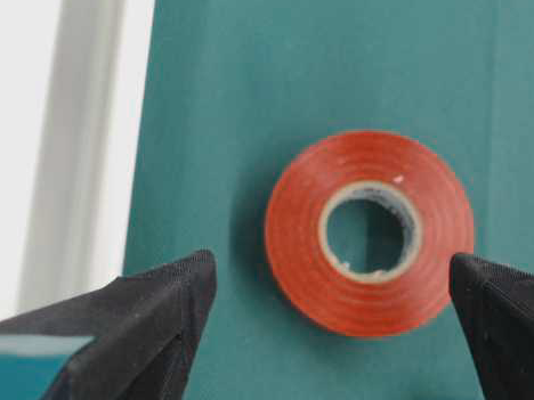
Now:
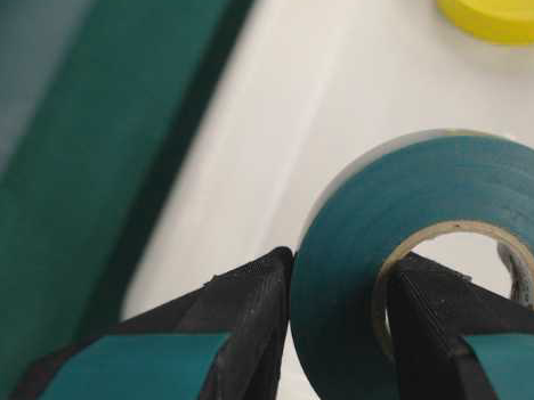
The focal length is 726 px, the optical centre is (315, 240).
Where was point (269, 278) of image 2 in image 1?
on the gripper
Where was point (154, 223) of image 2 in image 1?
out of view
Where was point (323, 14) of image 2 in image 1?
out of view
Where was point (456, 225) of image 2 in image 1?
moved
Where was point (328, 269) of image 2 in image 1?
moved
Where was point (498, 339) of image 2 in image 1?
on the gripper
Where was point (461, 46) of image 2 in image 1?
out of view
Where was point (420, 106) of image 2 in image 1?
out of view
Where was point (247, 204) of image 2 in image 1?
out of view
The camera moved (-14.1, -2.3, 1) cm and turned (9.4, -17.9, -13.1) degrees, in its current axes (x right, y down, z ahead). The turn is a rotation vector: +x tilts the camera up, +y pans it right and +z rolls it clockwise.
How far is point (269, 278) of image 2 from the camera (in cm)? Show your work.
Match in image 1: it moves with the camera, so can't triangulate
Depth ~ 13.4 cm
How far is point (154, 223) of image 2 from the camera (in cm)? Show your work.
Match in image 1: out of view, so can't triangulate
Depth ~ 30.7 cm
